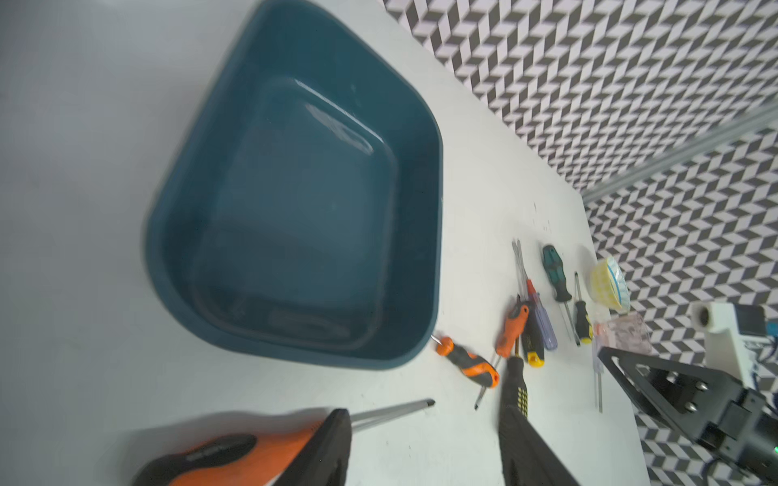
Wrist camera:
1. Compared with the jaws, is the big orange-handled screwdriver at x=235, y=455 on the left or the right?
left
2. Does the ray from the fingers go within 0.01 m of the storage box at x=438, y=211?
nope
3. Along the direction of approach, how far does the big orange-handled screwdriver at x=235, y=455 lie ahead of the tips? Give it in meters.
0.027 m
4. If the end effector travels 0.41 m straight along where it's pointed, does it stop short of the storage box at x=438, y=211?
nope
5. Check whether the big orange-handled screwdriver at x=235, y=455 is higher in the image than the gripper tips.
nope
